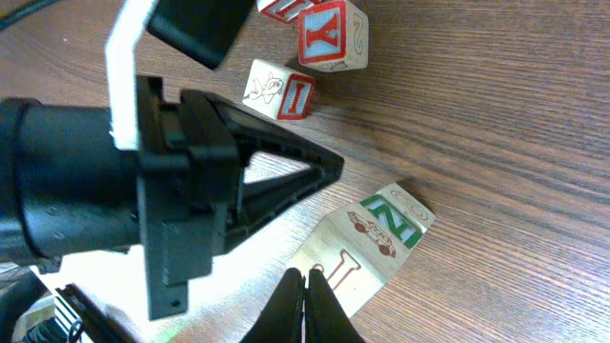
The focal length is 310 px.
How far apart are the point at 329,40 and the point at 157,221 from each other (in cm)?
12.7

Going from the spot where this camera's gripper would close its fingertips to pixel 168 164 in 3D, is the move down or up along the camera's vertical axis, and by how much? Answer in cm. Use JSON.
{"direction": "up", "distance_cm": 3.7}

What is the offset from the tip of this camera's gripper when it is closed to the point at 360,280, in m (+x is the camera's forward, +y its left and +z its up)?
(0.019, -0.022, -0.006)

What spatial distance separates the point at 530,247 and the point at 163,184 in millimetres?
171

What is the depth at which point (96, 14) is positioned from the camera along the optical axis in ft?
1.154

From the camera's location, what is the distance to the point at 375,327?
20.4cm

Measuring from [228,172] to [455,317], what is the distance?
0.160 meters

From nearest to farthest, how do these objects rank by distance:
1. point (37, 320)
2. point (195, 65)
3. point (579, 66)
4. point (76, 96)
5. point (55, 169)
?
point (55, 169) → point (579, 66) → point (195, 65) → point (76, 96) → point (37, 320)

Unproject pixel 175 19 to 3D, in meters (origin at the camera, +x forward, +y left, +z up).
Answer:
(0.090, 0.037, 0.044)

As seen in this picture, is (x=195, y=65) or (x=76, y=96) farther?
(x=76, y=96)

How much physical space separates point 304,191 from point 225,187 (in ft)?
0.234

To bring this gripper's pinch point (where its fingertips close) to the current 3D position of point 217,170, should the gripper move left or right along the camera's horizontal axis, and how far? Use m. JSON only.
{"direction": "left", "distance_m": 0.026}

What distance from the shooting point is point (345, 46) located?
16.3 centimetres

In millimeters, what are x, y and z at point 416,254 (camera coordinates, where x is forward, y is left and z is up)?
(185, -68, -51)

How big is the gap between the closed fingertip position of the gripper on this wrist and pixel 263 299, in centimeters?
18.2

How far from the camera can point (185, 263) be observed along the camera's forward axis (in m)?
0.104

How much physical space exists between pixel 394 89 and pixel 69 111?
157mm

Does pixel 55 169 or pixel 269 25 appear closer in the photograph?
pixel 55 169

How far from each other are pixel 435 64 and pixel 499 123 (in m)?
0.046

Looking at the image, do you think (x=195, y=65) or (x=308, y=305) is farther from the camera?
(x=195, y=65)

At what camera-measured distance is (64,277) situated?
0.492 metres

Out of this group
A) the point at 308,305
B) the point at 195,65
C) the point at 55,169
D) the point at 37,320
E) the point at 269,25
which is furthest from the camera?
the point at 37,320

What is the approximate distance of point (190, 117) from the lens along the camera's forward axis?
0.111m

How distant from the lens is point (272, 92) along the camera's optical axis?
7.55 inches

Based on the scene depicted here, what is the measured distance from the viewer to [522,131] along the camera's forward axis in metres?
0.150

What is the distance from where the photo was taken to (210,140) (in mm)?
97

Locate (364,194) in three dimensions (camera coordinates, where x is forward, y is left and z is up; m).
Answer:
(0.198, -0.040, -0.016)
